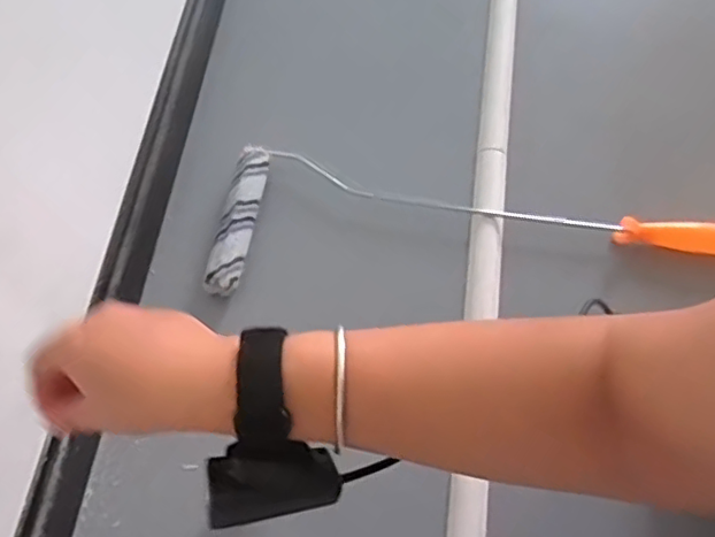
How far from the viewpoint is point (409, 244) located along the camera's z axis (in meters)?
0.723

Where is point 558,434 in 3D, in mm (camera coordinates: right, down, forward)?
(93, 77, 321)

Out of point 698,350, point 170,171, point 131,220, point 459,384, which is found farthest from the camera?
point 170,171

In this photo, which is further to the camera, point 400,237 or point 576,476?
point 400,237

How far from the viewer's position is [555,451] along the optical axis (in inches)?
12.86

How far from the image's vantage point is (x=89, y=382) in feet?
1.155

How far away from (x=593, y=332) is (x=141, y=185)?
1.560 feet

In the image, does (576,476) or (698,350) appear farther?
(576,476)

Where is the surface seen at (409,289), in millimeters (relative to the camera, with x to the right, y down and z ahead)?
(57, 22, 756)

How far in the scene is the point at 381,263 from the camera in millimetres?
744

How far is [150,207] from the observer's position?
65.7 centimetres

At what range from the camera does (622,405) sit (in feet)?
0.989

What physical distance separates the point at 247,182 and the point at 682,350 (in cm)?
48.5

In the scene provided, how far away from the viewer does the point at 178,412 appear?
1.109 feet

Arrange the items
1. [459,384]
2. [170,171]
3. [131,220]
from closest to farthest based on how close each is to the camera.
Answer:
[459,384], [131,220], [170,171]

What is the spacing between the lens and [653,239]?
0.676 m

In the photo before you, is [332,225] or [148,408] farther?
[332,225]

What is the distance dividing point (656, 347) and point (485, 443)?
3.67 inches

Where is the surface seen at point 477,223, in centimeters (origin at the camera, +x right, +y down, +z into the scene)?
(12.1, -4.6, 68.6)

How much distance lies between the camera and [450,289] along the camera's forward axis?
74.5cm

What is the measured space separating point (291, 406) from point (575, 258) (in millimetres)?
429

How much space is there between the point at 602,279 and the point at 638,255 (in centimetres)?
4.6

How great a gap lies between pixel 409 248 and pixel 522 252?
120 mm
